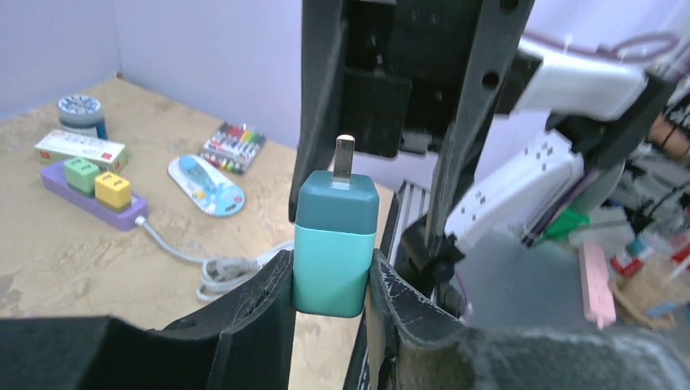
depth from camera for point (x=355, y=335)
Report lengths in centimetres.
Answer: 50.7 cm.
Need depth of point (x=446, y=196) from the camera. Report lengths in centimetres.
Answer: 14.6 cm.
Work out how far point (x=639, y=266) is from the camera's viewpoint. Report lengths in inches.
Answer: 27.6 in.
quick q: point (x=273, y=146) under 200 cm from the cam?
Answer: Yes.
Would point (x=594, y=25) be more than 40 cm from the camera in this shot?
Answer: Yes.
